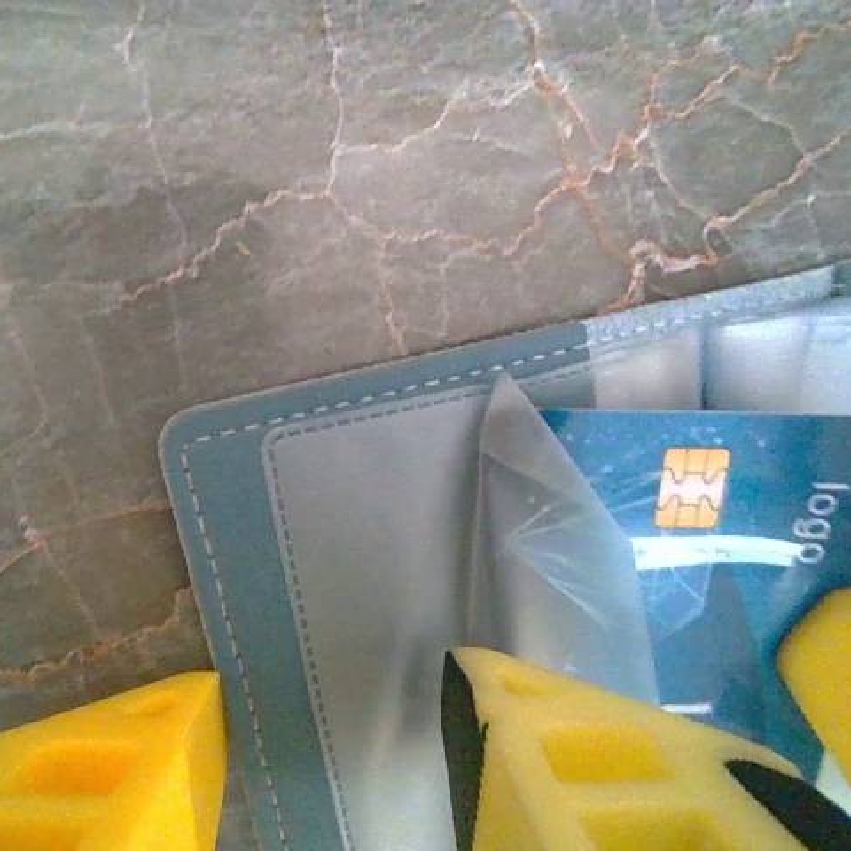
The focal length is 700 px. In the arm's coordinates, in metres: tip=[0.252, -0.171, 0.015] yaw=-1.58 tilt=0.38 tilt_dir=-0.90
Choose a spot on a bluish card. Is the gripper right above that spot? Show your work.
Bluish card: pixel (750, 515)
Spot straight below the gripper: (323, 662)
Offset right in the image ≈ 0.052 m
Offset up in the image ≈ 0.022 m
Image right, in the arm's axes = (cos(yaw), sin(yaw)) = (cos(-1.58), sin(-1.58)) = (-0.009, -1.000)
Image up, in the arm's axes = (-sin(yaw), cos(yaw)) = (1.000, -0.009)
Move = offset right × image right + offset up × image up = 0.052 × (-0.009, -1.000) + 0.022 × (1.000, -0.009) = (0.022, -0.052) m
Goal = tip + move = (0.252, -0.171) + (0.022, -0.052) = (0.274, -0.223) m
Length of the move = √(0.022² + (-0.052)²) = 0.056 m
Lined up (within 0.02 m)? 0.056 ≥ 0.02, so no
